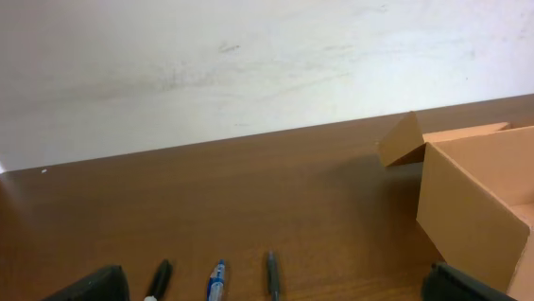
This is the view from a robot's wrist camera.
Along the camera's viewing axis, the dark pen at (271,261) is 31.6 centimetres out.
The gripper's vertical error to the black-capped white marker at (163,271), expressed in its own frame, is 16.4 centimetres down.
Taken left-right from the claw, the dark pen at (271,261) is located 0.8 centimetres to the left.
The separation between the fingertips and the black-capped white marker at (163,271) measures 26.7 centimetres.
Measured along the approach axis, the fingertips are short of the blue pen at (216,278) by 15.5 centimetres.
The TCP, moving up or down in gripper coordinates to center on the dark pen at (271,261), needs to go 15.0 centimetres down.
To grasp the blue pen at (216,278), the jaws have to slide left.
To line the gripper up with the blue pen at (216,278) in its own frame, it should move 6.2 centimetres to the left and 15.7 centimetres down.
